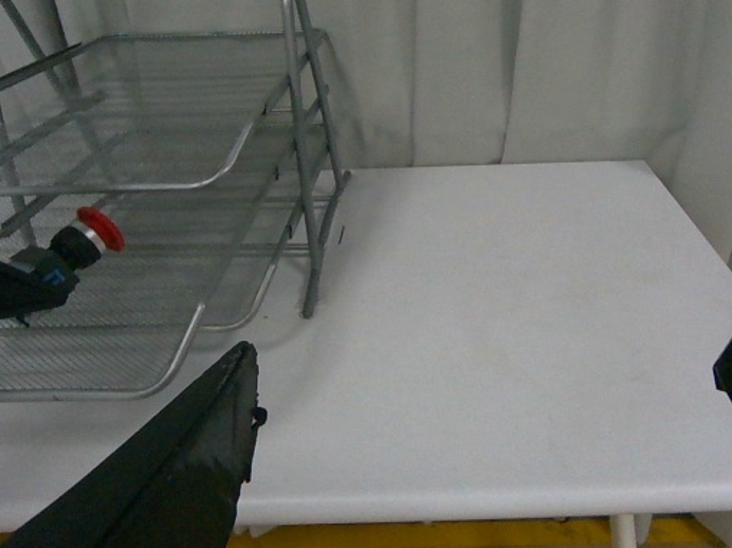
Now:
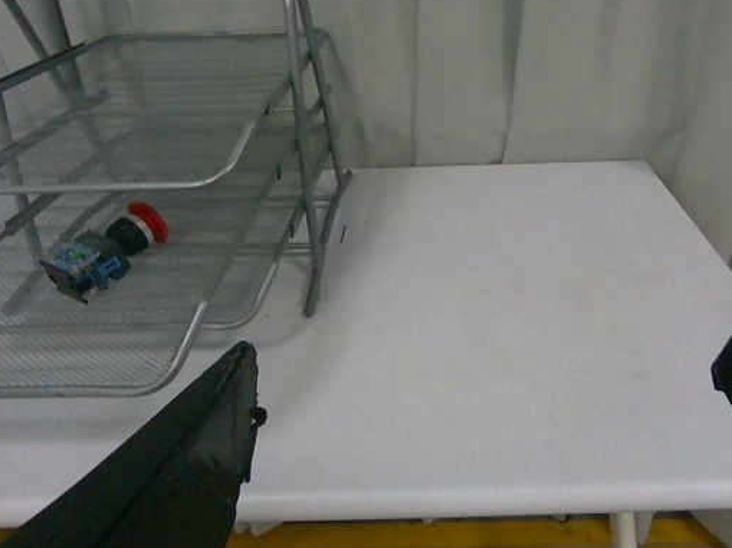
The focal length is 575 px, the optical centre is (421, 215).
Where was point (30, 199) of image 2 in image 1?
[27, 200]
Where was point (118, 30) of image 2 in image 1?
[115, 31]
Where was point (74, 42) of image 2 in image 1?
[70, 42]
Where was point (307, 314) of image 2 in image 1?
[305, 315]
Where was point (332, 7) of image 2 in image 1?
[330, 7]
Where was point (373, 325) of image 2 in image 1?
[372, 326]
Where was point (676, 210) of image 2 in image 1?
[675, 210]
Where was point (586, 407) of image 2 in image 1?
[585, 408]
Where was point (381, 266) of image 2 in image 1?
[380, 267]
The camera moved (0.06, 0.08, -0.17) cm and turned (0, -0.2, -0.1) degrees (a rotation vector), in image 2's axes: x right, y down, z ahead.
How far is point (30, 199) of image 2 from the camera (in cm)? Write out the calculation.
In image 1: (27, 200)
Lens distortion: small
With the camera's turn undone = (27, 200) rotated by (0, 0.2, 0.1) degrees = (30, 199)
Parallax in x = 30 - 30 = 0 px, too small to triangulate
Estimated depth ≈ 50.9 cm
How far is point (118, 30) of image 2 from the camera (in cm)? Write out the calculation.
In image 1: (115, 31)
Lens distortion: small
With the camera's turn undone = (115, 31) rotated by (0, 0.2, 0.1) degrees = (118, 31)
Parallax in y = 31 - 30 = 1 px, too small to triangulate
Estimated depth ≈ 63.6 cm
